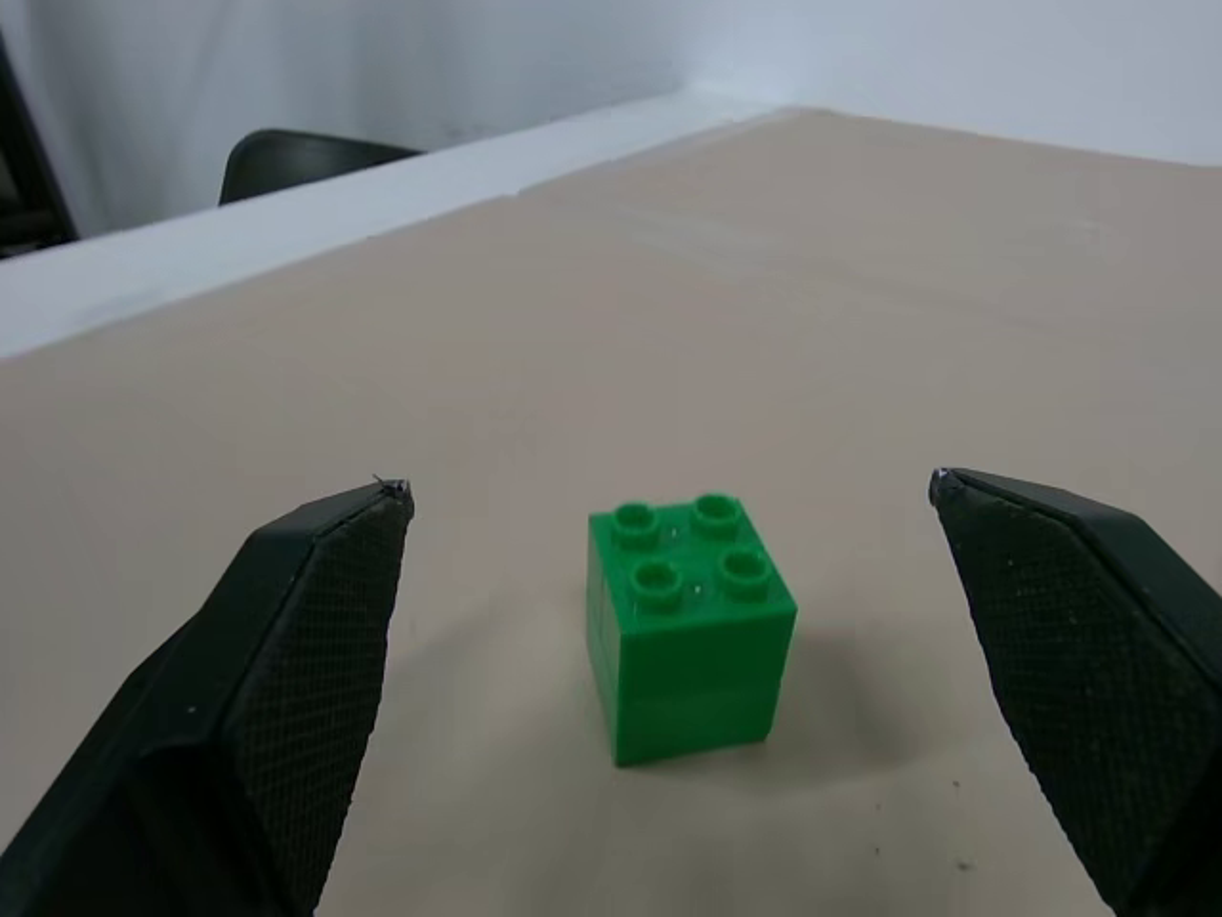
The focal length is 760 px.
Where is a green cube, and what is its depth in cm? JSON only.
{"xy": [688, 629], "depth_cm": 12.9}
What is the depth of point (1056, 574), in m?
0.08
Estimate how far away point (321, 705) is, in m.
0.07
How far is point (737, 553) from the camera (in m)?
0.14
